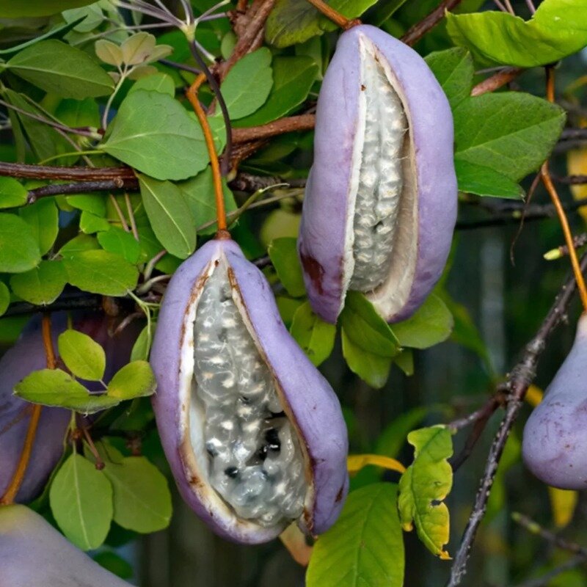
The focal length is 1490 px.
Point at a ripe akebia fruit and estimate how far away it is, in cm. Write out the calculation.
Pixel: (243, 403)
Endpoints: (195, 254), (283, 529)
Size in pixels = √((283 − 195)² + (529 − 254)²) = 289 px
True size ≈ 9.4 cm
Distance from the camera = focal length × true size ÷ size in pixels = 1490 × 9.4 ÷ 289 = 48.5 cm
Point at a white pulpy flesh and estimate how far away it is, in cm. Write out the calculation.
Pixel: (243, 413)
Endpoints: (208, 279), (271, 525)
Size in pixels = √((271 − 208)² + (525 − 279)²) = 254 px
True size ≈ 8.4 cm
Distance from the camera = focal length × true size ÷ size in pixels = 1490 × 8.4 ÷ 254 = 49.3 cm
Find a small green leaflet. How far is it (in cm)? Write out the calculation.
Pixel: (428, 488)
Endpoints: (428, 549), (431, 426)
Size in pixels = √((431 − 428)² + (549 − 426)²) = 123 px
True size ≈ 4.2 cm
Distance from the camera = focal length × true size ÷ size in pixels = 1490 × 4.2 ÷ 123 = 50.9 cm
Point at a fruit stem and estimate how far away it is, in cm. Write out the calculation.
Pixel: (212, 155)
Endpoints: (196, 78), (225, 238)
Size in pixels = √((225 − 196)² + (238 − 78)²) = 163 px
True size ≈ 5.5 cm
Distance from the camera = focal length × true size ÷ size in pixels = 1490 × 5.5 ÷ 163 = 50.3 cm
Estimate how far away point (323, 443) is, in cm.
47.3
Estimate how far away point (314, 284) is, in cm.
50.0
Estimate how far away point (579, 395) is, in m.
0.487
